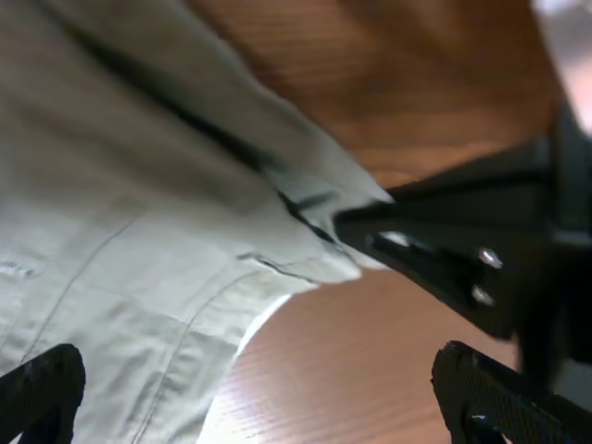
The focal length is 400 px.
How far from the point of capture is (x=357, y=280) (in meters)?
0.277

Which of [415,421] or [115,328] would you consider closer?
[115,328]

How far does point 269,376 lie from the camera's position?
0.254 metres

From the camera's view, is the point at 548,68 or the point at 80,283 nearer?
the point at 80,283

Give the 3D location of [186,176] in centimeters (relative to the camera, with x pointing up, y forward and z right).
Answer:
(2.6, 22.5, -6.3)

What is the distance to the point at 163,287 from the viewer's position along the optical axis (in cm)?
22.7

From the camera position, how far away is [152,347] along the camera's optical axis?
0.228 m

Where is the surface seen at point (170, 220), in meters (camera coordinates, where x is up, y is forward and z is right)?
(0.001, 0.225, -0.072)

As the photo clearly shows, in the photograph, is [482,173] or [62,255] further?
[62,255]

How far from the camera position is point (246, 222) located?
0.759 ft

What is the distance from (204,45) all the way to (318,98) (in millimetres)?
80

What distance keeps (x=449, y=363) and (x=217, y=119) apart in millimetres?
188

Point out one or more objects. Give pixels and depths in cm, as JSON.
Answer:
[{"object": "shorts", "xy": [48, 222], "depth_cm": 20.6}]

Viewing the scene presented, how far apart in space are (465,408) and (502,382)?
1.5cm

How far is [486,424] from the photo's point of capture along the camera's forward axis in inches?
3.28

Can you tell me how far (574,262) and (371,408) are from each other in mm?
202

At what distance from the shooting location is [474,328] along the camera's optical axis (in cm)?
31.4

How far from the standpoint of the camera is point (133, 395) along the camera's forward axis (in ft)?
0.735
